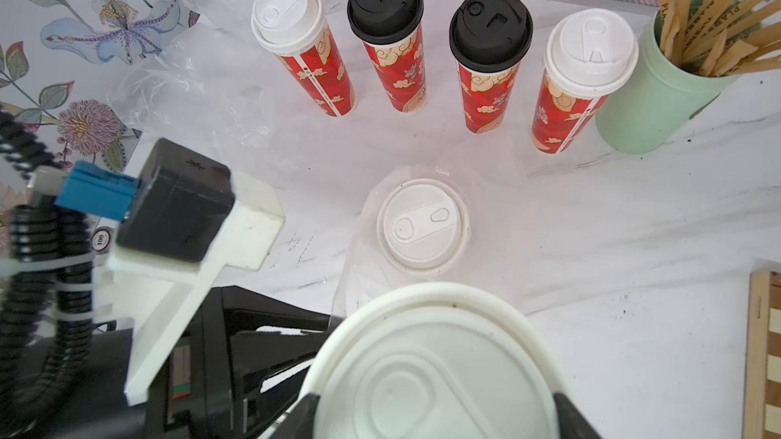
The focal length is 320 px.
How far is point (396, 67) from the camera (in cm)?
40.8
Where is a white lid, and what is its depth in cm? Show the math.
Pixel: (590, 54)
Edges: (574, 13), (608, 93)
Apparent size = √((608 − 574)² + (93 − 13)²) = 87 px
Actual size ≈ 8.4 cm
Depth = focal length × actual size / apparent size = 320 × 8.4 / 87 = 30.9 cm
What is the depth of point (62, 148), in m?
0.536
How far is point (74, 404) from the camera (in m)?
0.122
